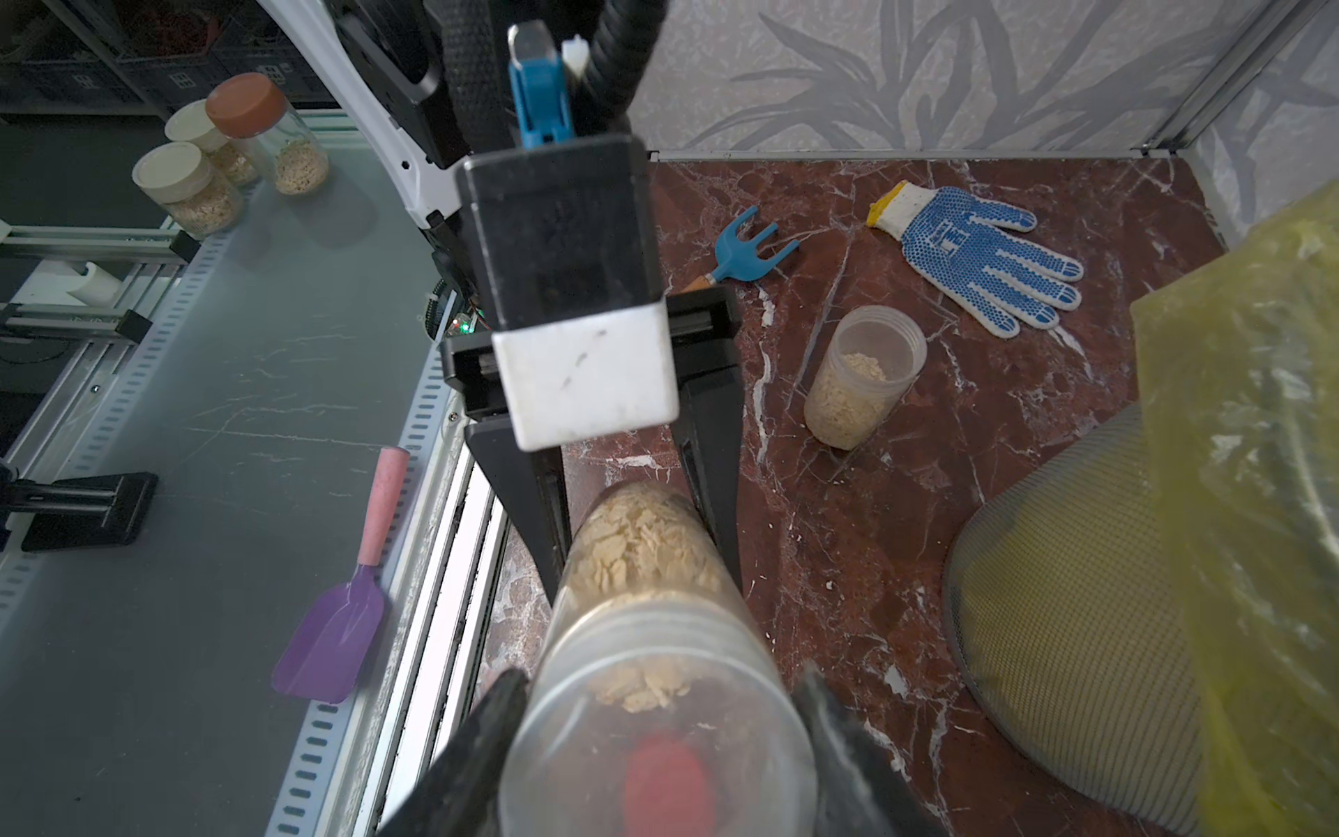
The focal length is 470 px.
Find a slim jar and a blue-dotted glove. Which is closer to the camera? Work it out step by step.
Slim jar: at (248, 109), depth ≈ 55.5 cm
Blue-dotted glove: at (997, 274), depth ≈ 49.7 cm
Comparison: 49.7 < 55.5
Closer to the camera: blue-dotted glove
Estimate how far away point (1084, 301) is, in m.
0.479
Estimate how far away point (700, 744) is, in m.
0.072
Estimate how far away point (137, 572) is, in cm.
45.7
